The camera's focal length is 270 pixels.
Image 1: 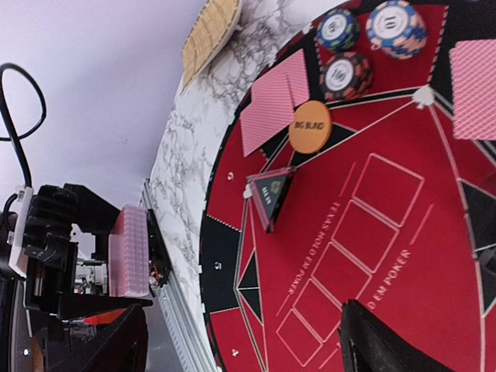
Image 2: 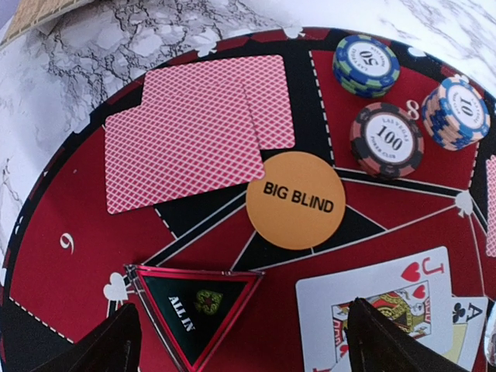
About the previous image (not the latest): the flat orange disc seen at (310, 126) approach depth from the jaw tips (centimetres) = 16.3
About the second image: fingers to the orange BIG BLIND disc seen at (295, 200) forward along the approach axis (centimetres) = 4.9
